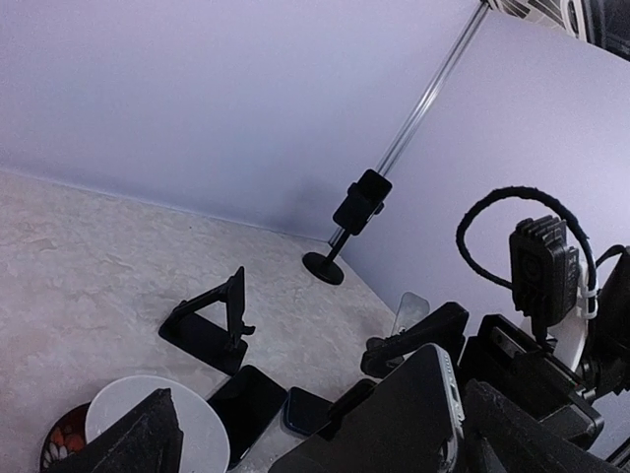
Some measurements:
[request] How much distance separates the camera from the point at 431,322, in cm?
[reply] ~21.5 cm.
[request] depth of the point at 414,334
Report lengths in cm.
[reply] ~20.8 cm.
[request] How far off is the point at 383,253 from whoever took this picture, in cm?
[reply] ~101.9 cm.
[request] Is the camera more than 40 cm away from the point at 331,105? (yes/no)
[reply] Yes.
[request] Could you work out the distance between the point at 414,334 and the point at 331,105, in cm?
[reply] ~71.6 cm.
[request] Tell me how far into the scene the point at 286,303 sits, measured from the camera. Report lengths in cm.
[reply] ~63.6 cm.
